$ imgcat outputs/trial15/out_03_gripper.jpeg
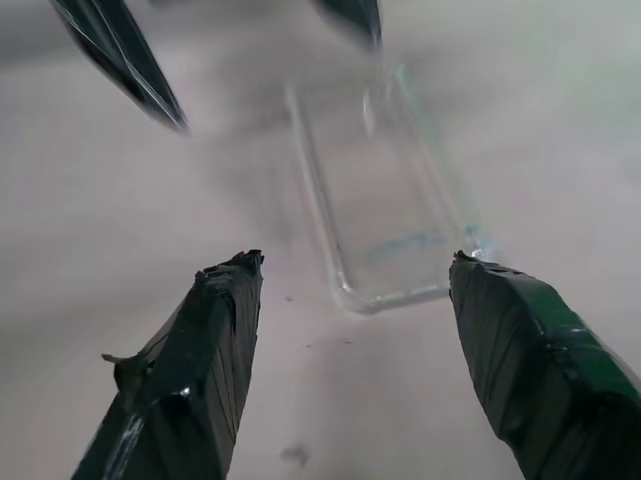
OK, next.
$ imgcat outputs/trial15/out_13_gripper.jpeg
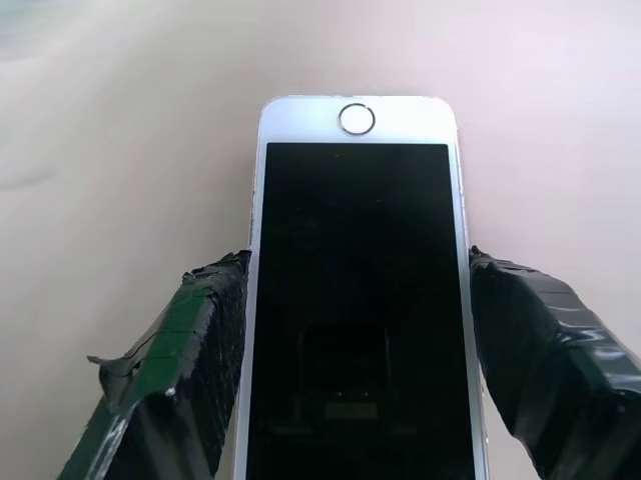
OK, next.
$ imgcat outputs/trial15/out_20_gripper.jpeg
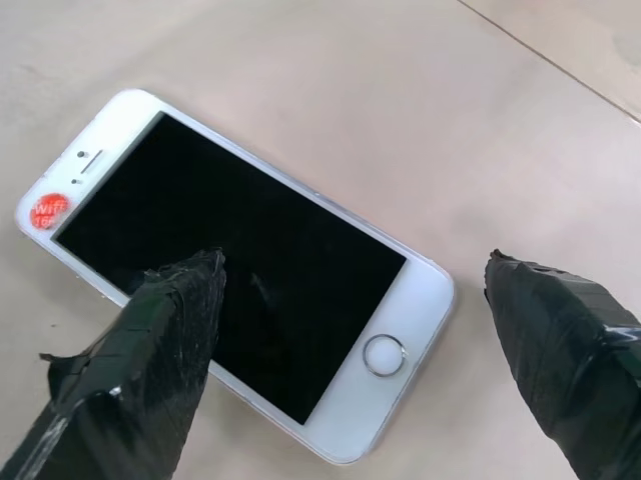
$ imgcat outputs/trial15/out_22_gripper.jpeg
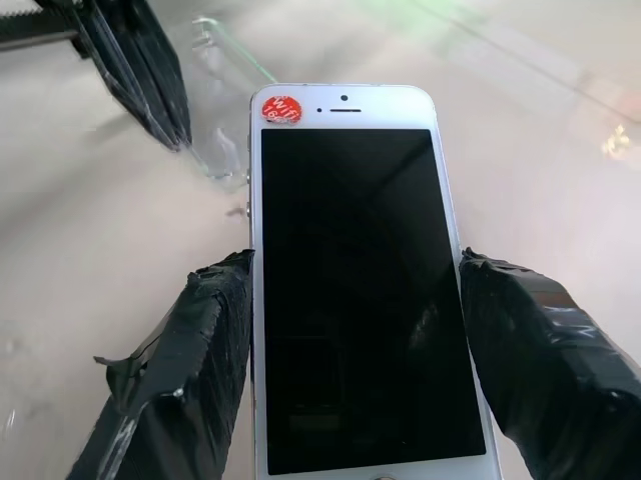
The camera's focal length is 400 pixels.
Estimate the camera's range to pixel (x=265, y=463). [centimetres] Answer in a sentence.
Looking through the camera, pixel (x=265, y=463) is about 8.3 centimeters away.
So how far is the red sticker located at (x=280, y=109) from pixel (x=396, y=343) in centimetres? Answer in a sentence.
The estimated distance from pixel (x=396, y=343) to the red sticker located at (x=280, y=109) is 7.5 centimeters.
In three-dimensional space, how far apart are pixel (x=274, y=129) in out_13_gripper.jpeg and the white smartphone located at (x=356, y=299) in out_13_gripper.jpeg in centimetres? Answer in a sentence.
The 3D distance between pixel (x=274, y=129) in out_13_gripper.jpeg and the white smartphone located at (x=356, y=299) in out_13_gripper.jpeg comes to 5.1 centimeters.
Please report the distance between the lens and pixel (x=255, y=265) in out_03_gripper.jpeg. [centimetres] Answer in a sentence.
The z-distance from the camera to pixel (x=255, y=265) in out_03_gripper.jpeg is 9.7 centimeters.
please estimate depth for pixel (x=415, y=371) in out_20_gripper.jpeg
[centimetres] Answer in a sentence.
The camera sees pixel (x=415, y=371) in out_20_gripper.jpeg at a depth of 10.2 centimeters.
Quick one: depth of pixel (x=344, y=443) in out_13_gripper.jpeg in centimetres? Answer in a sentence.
The depth of pixel (x=344, y=443) in out_13_gripper.jpeg is 8.4 centimeters.
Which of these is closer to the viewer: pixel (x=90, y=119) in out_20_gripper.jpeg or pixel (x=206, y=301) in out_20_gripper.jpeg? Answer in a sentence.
When pixel (x=90, y=119) in out_20_gripper.jpeg and pixel (x=206, y=301) in out_20_gripper.jpeg are compared by distance to the camera, the closer is pixel (x=206, y=301) in out_20_gripper.jpeg.
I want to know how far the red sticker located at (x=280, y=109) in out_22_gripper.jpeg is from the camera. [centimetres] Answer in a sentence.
In camera coordinates, the red sticker located at (x=280, y=109) in out_22_gripper.jpeg has a depth of 11.9 centimeters.
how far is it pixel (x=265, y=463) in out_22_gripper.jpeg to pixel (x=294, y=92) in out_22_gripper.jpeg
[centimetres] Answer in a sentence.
The actual distance between pixel (x=265, y=463) in out_22_gripper.jpeg and pixel (x=294, y=92) in out_22_gripper.jpeg is close to 10.1 centimeters.
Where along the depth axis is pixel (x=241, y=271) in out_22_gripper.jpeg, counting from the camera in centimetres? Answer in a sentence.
The distance from the camera to pixel (x=241, y=271) in out_22_gripper.jpeg is 8.8 centimeters.
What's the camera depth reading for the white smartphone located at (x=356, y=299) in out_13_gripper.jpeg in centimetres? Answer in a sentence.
Seen from the camera, the white smartphone located at (x=356, y=299) in out_13_gripper.jpeg lies at a depth of 9.2 centimeters.
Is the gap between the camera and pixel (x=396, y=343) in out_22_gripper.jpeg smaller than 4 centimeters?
no
